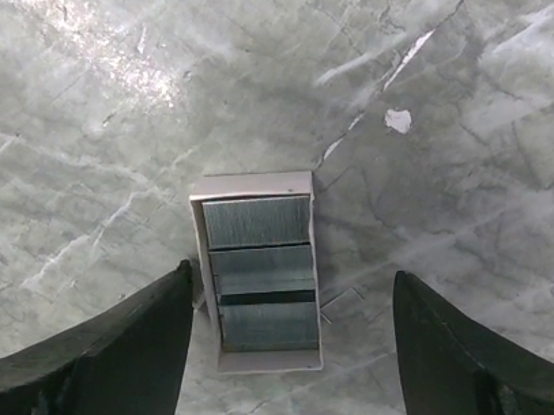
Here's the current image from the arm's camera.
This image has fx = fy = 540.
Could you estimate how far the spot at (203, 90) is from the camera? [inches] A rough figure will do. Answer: Around 5 inches.
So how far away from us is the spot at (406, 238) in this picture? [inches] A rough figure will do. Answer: Around 6 inches.
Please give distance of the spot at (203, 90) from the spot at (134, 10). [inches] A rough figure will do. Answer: Around 1 inch.
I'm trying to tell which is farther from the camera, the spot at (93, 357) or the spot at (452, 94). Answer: The spot at (452, 94).
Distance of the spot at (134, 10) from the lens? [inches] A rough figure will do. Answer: Around 5 inches.
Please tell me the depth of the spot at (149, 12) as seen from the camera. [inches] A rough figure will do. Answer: Around 5 inches.
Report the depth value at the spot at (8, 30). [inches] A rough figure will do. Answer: Around 5 inches.
